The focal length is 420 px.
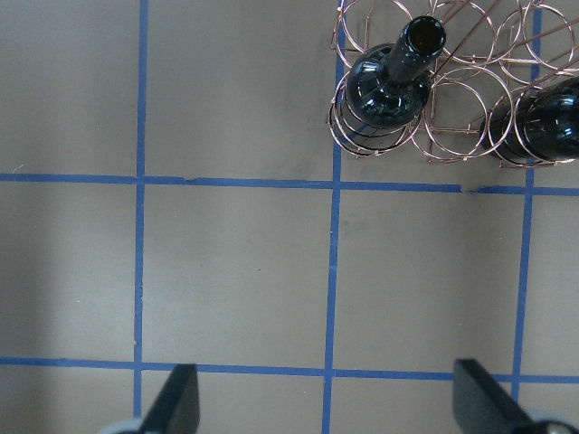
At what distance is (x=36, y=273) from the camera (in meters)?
0.53

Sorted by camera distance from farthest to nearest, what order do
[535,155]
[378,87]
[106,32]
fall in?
1. [106,32]
2. [535,155]
3. [378,87]

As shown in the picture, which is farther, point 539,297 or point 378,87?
point 539,297

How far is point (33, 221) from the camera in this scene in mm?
528

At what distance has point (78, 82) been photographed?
516 millimetres

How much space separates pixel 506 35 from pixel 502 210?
0.21 m

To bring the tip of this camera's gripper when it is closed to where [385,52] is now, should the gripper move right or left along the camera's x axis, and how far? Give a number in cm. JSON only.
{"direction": "right", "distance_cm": 6.2}

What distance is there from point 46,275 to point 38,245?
3.9cm

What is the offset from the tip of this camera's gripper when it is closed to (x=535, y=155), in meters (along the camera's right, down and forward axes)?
(0.220, -0.117, 0.240)

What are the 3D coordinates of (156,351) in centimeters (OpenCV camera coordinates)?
(-17.8, 17.6, 53.6)

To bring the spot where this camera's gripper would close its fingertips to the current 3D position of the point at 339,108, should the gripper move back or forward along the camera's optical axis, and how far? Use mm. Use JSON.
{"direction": "forward", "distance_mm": 249}

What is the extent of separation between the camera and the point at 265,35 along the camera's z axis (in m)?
0.51

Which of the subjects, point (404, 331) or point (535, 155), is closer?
point (535, 155)

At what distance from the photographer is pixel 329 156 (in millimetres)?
518

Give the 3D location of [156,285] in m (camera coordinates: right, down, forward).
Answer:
(-0.176, 0.090, 0.530)

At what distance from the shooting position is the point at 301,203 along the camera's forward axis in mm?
522

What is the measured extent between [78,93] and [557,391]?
0.71 m

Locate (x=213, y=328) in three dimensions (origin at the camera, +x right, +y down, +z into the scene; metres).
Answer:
(-0.103, 0.146, 0.533)

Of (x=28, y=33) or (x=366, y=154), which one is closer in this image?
(x=366, y=154)

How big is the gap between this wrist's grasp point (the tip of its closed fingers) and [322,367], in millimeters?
399

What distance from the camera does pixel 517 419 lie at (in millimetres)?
110

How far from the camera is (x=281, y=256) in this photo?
526 millimetres

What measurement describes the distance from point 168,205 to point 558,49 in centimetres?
51.6

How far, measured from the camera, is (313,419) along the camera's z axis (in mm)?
538

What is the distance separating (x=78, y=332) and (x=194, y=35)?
402 mm

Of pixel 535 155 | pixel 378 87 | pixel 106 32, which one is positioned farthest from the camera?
pixel 106 32

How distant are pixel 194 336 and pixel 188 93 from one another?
0.31 meters
